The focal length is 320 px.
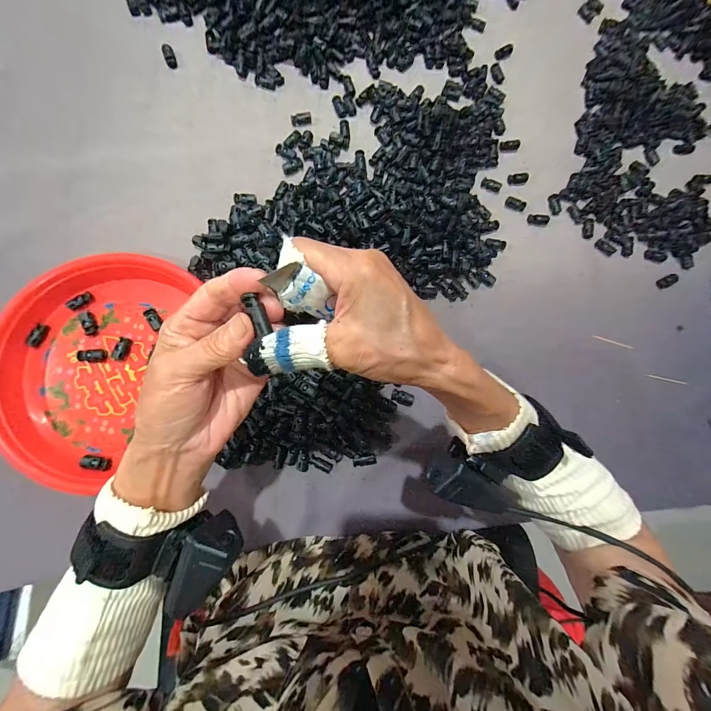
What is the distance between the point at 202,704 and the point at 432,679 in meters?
0.151

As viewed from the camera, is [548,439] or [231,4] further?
[231,4]

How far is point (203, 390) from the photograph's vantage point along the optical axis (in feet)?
0.596

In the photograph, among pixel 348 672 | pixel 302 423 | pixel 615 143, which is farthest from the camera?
pixel 615 143

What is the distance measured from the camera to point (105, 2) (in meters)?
0.437

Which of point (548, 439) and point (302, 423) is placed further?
point (302, 423)

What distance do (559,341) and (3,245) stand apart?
2.390 ft

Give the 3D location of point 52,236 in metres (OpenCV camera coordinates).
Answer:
(-0.390, -0.153, 0.407)

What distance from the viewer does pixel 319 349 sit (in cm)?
16.1

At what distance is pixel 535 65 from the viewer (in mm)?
479

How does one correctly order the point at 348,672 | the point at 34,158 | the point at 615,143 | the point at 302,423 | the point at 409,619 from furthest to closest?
the point at 615,143 → the point at 34,158 → the point at 302,423 → the point at 409,619 → the point at 348,672

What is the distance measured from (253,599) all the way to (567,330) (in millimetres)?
491

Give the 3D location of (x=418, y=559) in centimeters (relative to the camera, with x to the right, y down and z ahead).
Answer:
(6.7, 21.7, 33.6)

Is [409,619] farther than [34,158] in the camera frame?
No

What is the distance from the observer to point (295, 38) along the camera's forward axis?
43.4 cm

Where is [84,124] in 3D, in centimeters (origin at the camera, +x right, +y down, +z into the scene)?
(-35.6, -30.5, 41.6)

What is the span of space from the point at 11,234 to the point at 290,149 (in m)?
0.368

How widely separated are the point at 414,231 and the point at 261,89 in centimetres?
29.9

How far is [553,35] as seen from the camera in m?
0.486

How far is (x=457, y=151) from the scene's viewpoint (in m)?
0.430

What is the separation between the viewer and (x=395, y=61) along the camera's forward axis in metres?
0.460

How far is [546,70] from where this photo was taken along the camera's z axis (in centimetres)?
48.1

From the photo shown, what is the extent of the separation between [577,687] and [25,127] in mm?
762
